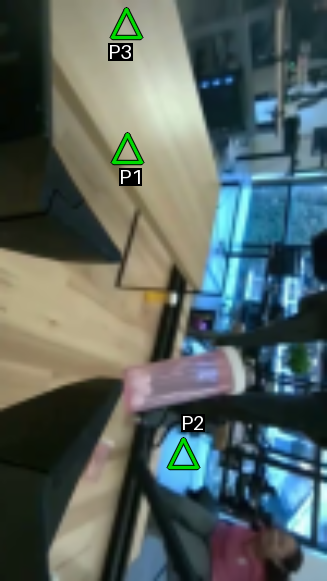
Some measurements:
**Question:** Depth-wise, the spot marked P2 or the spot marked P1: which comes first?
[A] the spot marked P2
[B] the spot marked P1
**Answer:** B

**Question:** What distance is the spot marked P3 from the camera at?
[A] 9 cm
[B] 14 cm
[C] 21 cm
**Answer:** C

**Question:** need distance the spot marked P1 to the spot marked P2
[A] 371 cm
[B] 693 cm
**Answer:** A

